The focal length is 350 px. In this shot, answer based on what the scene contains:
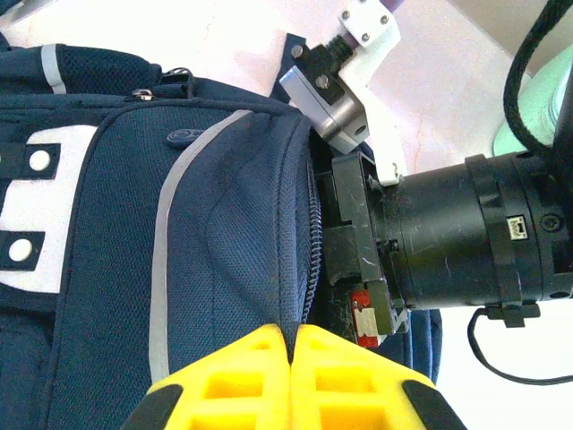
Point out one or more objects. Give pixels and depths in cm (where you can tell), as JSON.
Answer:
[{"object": "bag", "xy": [108, 270], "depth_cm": 16.9}, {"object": "zip", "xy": [312, 233]}]

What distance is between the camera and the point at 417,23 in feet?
1.528

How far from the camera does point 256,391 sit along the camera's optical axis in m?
0.072

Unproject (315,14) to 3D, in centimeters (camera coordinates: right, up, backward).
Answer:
(3.5, 24.7, -43.2)

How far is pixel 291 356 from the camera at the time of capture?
7.5cm

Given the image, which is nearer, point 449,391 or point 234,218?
point 234,218

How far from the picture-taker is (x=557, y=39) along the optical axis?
0.454 meters

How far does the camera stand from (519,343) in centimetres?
36.9

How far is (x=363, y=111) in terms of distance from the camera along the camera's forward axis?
14.7cm

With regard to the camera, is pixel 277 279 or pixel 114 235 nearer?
pixel 277 279

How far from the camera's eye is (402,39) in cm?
45.2

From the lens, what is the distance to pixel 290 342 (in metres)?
0.081

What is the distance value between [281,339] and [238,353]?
0.011 meters

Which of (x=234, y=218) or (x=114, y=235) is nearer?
(x=234, y=218)

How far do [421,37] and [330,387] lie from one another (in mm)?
501

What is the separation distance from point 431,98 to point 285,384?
1.470 ft

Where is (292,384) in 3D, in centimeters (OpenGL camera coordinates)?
(0.1, -3.1, -6.3)

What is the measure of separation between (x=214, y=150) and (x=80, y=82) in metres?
0.182
